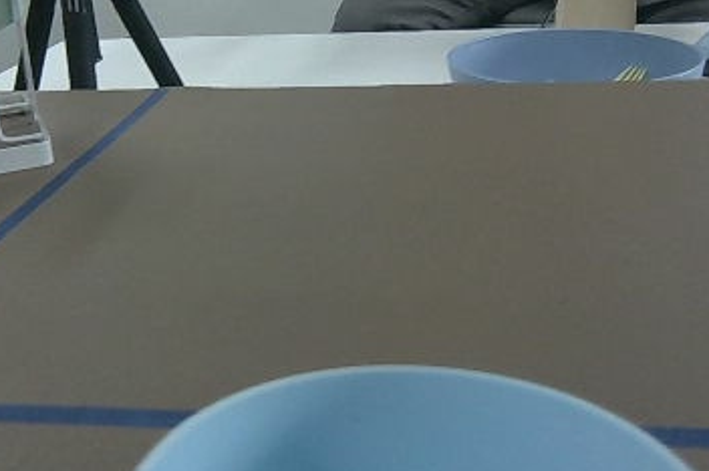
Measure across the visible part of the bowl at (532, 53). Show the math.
True span ~ 19.8 cm
Opposite edges: (448, 55), (703, 55)
Span in the image = 703 - 448 = 255 px
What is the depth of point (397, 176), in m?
0.492
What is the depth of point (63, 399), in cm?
31.5
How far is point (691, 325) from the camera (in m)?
0.337
